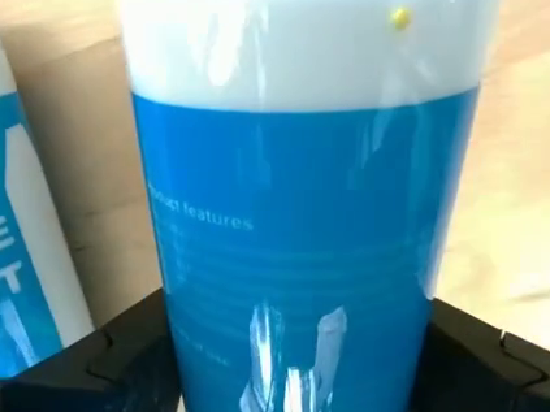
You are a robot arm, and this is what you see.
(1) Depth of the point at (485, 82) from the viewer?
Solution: 0.140 m
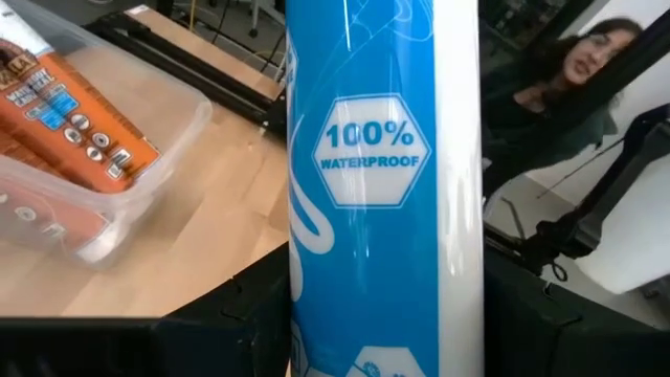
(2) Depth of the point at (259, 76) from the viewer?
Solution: 0.755 m
